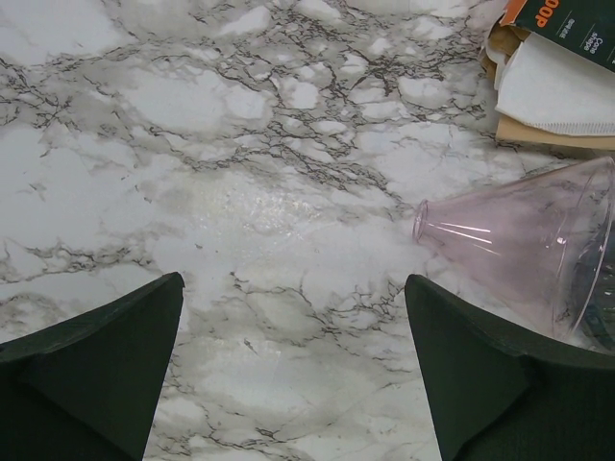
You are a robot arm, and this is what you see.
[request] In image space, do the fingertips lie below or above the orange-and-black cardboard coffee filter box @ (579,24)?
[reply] below
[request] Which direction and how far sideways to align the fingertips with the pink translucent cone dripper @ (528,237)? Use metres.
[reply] 0.169 m to the right
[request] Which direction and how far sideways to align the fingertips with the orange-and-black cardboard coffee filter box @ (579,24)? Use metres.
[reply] 0.168 m to the right
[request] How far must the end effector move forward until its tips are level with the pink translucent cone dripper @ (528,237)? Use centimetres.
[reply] 9.5 cm
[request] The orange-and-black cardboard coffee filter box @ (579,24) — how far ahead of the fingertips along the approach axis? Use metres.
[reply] 0.159 m
